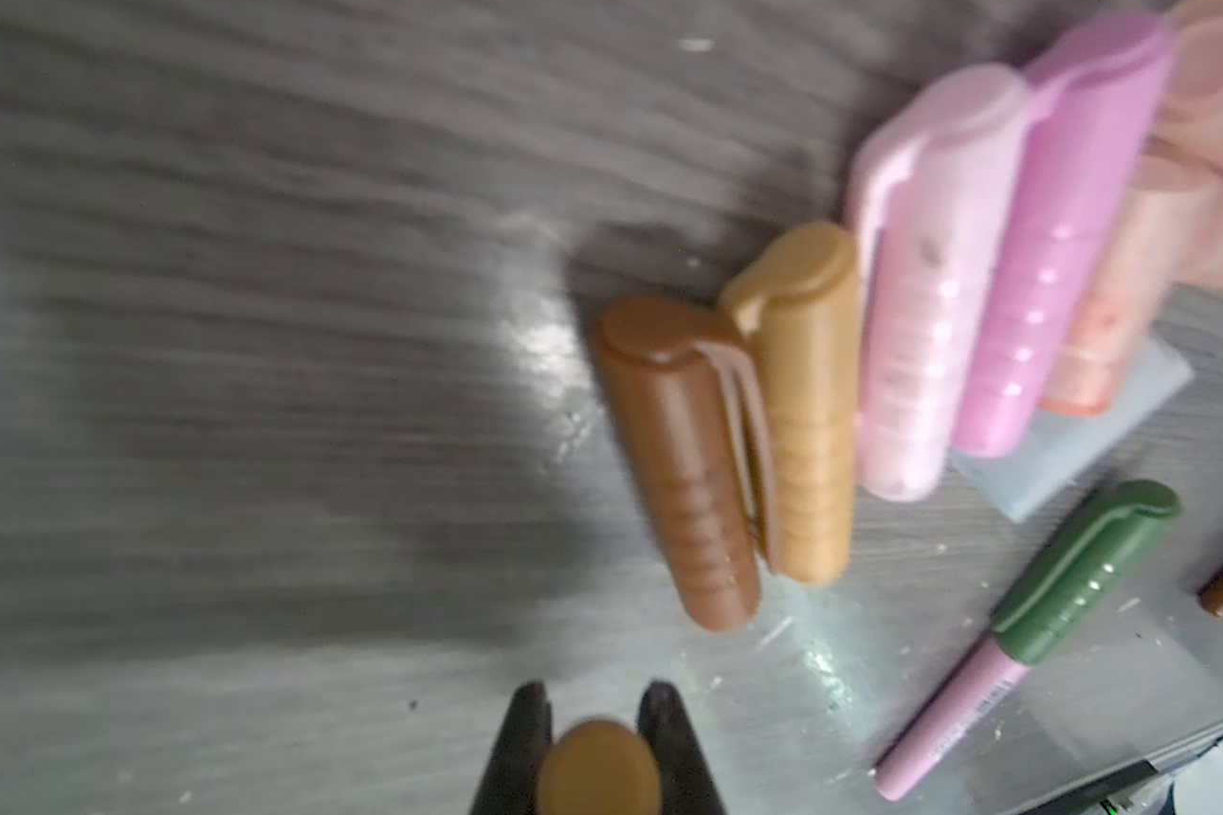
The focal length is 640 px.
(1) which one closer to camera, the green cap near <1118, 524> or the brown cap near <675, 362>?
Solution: The brown cap is the nearer one.
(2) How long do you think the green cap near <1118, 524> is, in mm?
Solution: 58 mm or so.
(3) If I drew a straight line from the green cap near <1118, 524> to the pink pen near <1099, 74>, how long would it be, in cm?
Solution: Somewhere around 13.0 cm.
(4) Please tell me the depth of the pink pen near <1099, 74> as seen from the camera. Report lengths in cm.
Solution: 6.8 cm.
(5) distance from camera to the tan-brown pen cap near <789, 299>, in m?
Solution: The camera is 0.069 m from the tan-brown pen cap near <789, 299>.
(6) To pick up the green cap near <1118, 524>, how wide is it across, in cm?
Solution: Somewhere near 1.8 cm.
